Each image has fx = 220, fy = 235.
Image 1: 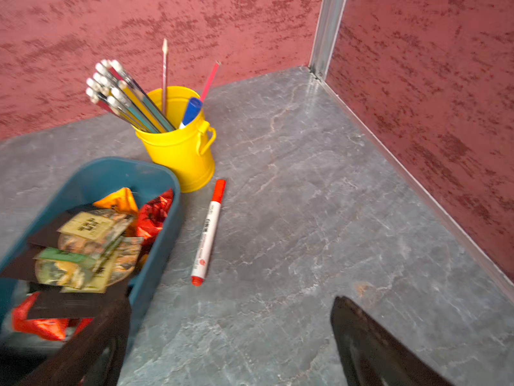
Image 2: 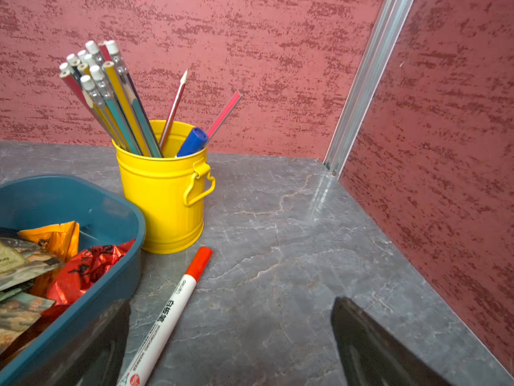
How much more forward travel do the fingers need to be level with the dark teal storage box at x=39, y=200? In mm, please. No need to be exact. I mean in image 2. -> 139 millimetres
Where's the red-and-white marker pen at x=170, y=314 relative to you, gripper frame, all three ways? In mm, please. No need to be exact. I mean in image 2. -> left by 50 millimetres, down by 83 millimetres and forward by 57 millimetres
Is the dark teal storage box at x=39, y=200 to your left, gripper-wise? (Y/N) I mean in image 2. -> Y
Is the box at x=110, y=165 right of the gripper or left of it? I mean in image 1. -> left
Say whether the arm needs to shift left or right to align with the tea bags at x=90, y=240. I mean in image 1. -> left
